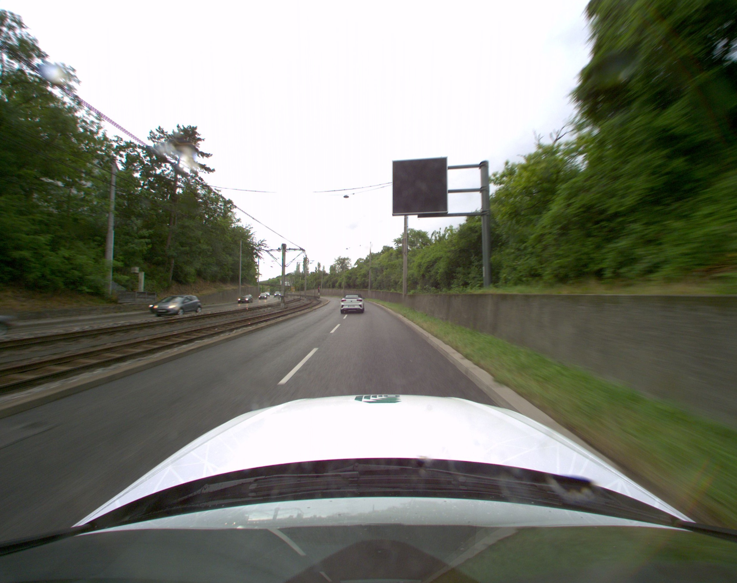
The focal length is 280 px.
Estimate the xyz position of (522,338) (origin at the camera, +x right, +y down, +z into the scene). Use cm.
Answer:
(321, 105, 596)

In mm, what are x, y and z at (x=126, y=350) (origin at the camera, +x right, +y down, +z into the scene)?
(-7471, 1818, 8329)

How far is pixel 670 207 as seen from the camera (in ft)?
17.7

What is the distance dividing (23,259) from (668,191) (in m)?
29.3

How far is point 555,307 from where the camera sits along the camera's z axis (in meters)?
4.99

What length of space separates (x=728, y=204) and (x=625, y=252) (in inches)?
58.2

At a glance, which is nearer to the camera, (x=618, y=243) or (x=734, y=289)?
(x=734, y=289)

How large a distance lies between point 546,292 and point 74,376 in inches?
362

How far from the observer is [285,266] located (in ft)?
101

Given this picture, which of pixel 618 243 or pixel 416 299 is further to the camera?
pixel 416 299

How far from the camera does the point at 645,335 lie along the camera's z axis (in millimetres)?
3303

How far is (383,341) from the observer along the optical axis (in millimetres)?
8380

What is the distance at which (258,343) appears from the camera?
8.47 metres

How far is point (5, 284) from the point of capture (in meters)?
16.2

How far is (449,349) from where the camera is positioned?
649cm

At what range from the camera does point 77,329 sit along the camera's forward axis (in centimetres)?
1165

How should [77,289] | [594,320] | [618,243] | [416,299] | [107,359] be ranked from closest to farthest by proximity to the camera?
[594,320]
[618,243]
[107,359]
[416,299]
[77,289]

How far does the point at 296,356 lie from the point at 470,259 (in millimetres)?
11491

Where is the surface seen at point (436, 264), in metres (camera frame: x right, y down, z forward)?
(3.91, -1.54, 17.10)

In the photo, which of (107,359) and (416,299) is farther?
(416,299)

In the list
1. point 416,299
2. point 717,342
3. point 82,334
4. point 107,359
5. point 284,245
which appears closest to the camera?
point 717,342

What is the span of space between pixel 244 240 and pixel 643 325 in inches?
2387

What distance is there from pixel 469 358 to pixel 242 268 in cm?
5927
